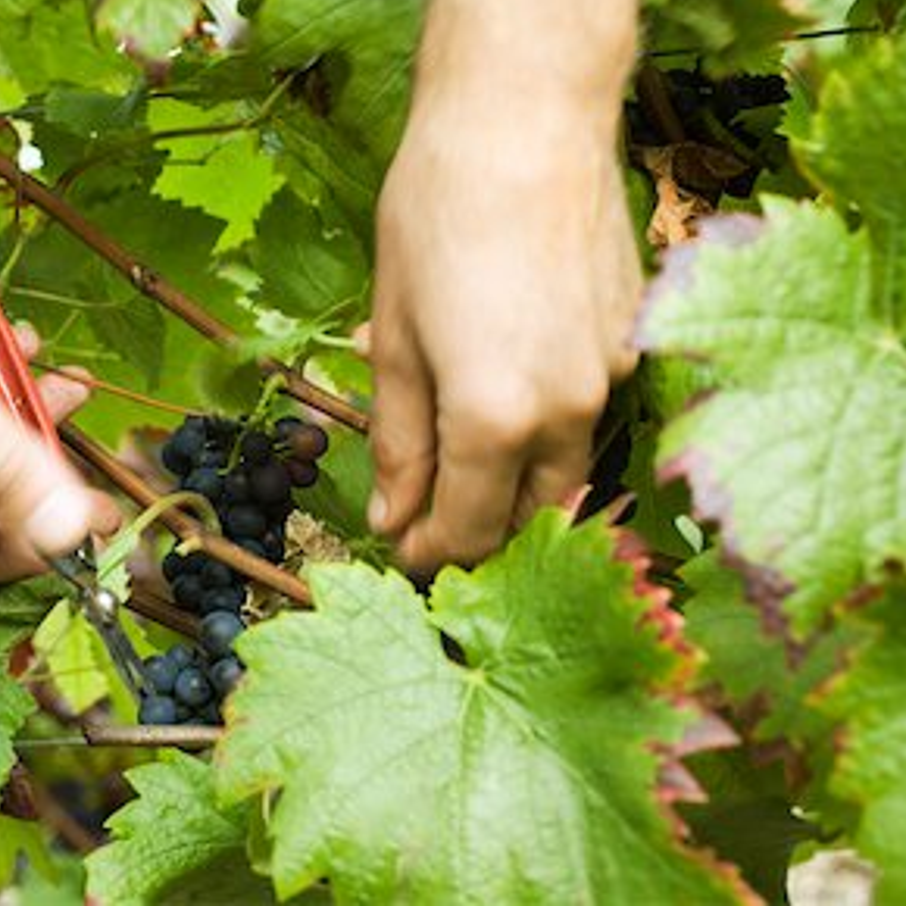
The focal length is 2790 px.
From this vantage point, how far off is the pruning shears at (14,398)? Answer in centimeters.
90.1 cm.

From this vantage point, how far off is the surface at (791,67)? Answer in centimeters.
95.6 cm.

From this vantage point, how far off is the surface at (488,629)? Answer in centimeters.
82.4 cm.

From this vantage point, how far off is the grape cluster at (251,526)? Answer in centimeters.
94.5 cm.

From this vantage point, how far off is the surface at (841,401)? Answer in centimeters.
75.4 cm.

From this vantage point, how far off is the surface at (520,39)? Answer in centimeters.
75.7 cm.

